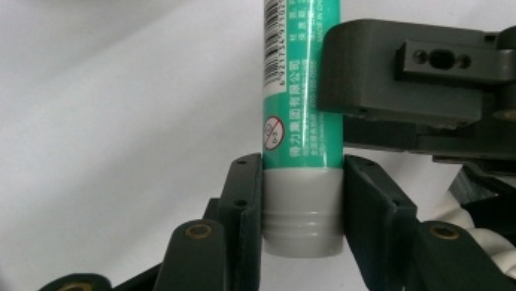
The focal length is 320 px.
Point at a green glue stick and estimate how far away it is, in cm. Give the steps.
Position in the image: (303, 158)
Endpoints: (264, 129), (342, 129)
Apparent size = 342 − 264 = 78 px
Actual size ≈ 2.3 cm
Distance from the camera = focal length × actual size / apparent size = 320 × 2.3 / 78 = 9.4 cm
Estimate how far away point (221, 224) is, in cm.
7.4
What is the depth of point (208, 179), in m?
0.166
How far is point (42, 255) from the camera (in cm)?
13.0
